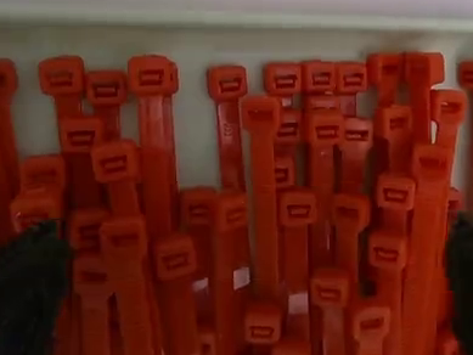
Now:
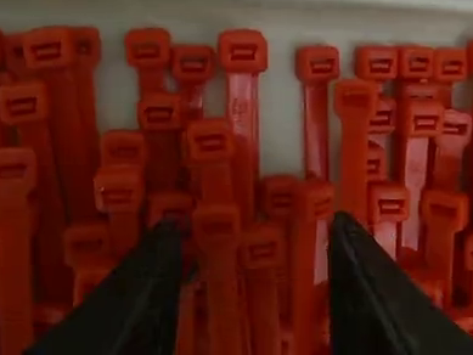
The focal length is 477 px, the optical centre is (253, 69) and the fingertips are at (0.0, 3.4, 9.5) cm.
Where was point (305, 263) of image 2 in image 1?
[224, 269]
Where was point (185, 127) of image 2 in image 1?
[90, 150]
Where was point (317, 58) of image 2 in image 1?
[226, 78]
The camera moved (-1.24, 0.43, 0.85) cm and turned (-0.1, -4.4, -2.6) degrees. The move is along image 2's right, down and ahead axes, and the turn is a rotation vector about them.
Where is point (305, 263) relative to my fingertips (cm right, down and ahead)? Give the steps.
Match in image 1: (224, 269)
Lens distortion: small
Without the rotation = (224, 269) rotated by (0.1, 4.4, 2.6) degrees = (252, 267)
Disparity in x = 252 - 305 = -53 px
Pixels from centre = 252 - 253 = -1 px
Depth = (focal length × move right - pixels from centre × move ahead) / disparity = (477 × (-1.24) - (-1) × 0.85) / (-53) = (-591.48 - (-0.85)) / (-53) = -590.63 / (-53) = 11.1 cm
Right of the camera = (x - centre x) × depth / focal length = (305 - 253) × 11.1 / 477 = 1.2 cm
Down from the camera = (y - centre y) × depth / focal length = (263 - 69) × 11.1 / 477 = 4.5 cm
From the fingertips = (right, down, depth) - fingertips = (1.2, 4.5, 11.1) - (0.0, 3.4, 9.5) = (1.2, 1.1, 1.6) cm
Between the fingers? maybe
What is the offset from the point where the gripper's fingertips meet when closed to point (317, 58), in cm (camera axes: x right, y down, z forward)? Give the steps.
Match in image 1: (226, 78)
Lens distortion: small
Without the rotation = (226, 78) rotated by (0.1, 4.4, 2.6) degrees = (262, 77)
Disparity in x = 262 - 317 = -55 px
Pixels from centre = 262 - 253 = 9 px
Depth = (focal length × move right - pixels from centre × move ahead) / disparity = (477 × (-1.24) - 9 × 0.85) / (-55) = (-591.48 - 7.65) / (-55) = -599.13 / (-55) = 10.9 cm
Right of the camera = (x - centre x) × depth / focal length = (317 - 253) × 10.9 / 477 = 1.5 cm
Down from the camera = (y - centre y) × depth / focal length = (58 - 69) × 10.9 / 477 = -0.3 cm
From the fingertips = (right, down, depth) - fingertips = (1.5, -0.3, 10.9) - (0.0, 3.4, 9.5) = (1.5, -3.7, 1.4) cm
Between the fingers? no
